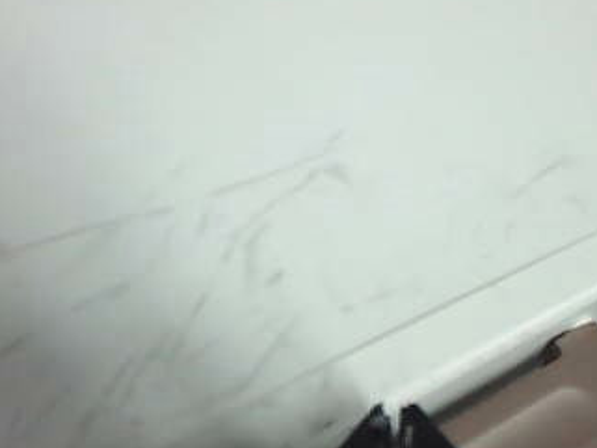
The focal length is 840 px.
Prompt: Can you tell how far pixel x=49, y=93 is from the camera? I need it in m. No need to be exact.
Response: Its depth is about 0.18 m.

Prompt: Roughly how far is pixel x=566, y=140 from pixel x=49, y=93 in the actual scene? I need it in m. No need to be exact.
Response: The distance is about 0.12 m.

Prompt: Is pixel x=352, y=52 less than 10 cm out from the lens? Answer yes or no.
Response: No.

